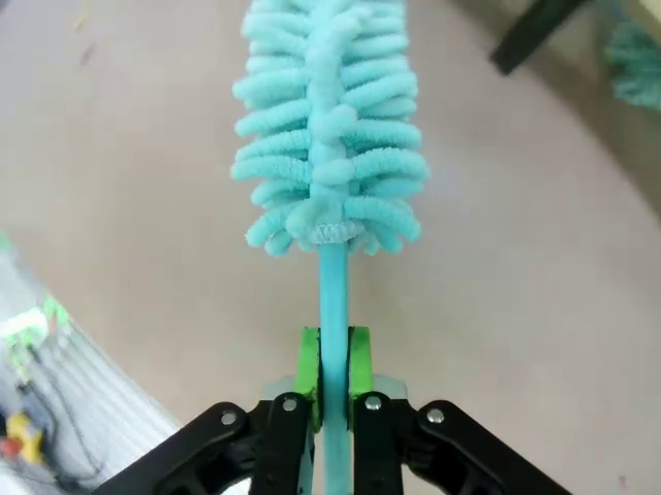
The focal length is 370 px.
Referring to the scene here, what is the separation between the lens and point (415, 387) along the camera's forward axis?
294mm

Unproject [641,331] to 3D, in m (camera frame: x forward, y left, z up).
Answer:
(0.268, -0.304, -0.075)

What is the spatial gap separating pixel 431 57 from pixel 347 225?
0.223m

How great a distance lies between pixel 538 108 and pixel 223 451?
0.316 m

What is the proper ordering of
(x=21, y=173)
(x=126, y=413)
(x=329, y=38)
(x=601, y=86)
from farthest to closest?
(x=126, y=413)
(x=21, y=173)
(x=601, y=86)
(x=329, y=38)

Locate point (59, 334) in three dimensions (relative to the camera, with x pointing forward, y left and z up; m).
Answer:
(0.480, 0.438, -0.129)

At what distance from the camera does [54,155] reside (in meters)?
0.303

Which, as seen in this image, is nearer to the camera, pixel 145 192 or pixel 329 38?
pixel 329 38

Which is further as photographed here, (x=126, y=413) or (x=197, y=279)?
(x=126, y=413)

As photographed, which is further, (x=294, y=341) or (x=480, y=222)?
(x=294, y=341)

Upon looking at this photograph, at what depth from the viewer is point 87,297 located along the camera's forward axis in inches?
12.39

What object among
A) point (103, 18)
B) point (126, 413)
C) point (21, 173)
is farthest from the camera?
point (126, 413)

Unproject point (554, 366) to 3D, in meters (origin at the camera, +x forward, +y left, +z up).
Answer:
(0.281, -0.199, -0.100)

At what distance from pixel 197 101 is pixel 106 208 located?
5.14 inches

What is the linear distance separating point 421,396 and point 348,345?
0.201 m

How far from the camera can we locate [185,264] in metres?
0.301

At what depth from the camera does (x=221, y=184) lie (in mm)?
291

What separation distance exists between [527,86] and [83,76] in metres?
0.420

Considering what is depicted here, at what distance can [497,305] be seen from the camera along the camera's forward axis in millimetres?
281

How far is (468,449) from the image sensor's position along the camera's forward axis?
0.079m

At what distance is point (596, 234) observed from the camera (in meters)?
0.265

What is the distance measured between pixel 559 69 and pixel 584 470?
0.405m

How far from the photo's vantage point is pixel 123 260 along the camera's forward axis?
0.306 m
